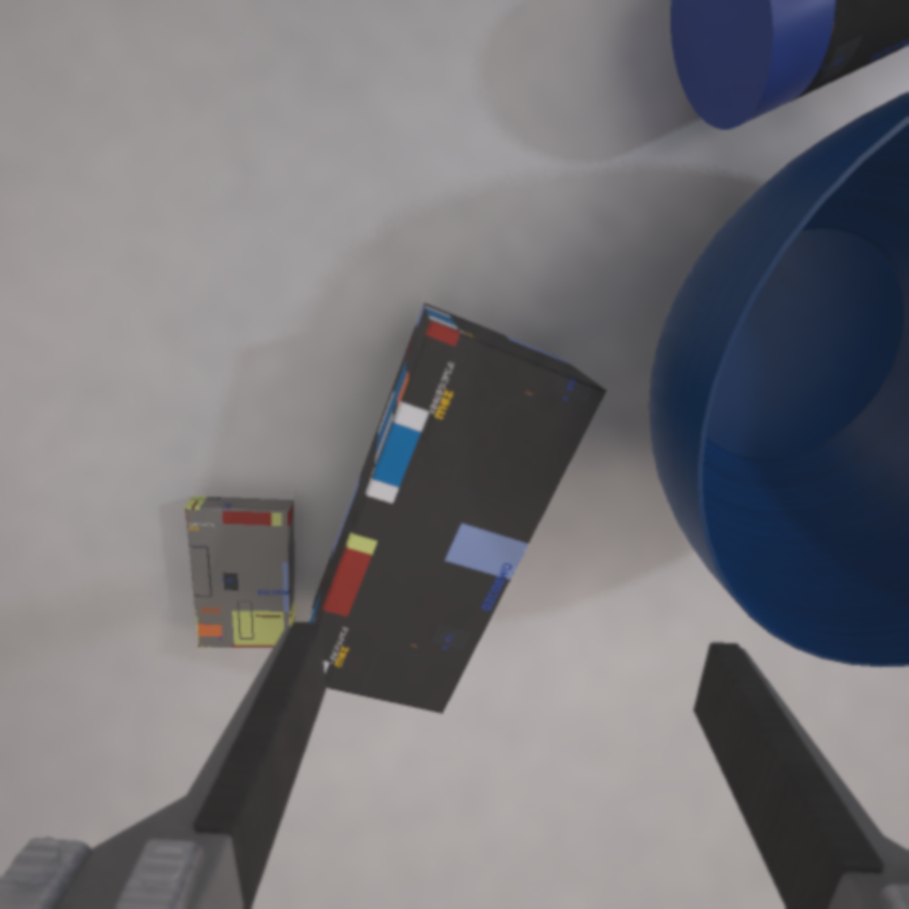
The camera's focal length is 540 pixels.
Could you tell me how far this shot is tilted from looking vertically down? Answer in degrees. 23°
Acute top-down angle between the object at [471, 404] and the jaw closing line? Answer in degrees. 70°
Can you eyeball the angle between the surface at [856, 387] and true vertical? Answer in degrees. 90°
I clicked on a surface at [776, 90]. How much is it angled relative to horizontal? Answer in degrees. 53°
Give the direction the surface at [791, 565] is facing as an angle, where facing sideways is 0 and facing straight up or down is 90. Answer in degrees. 21°
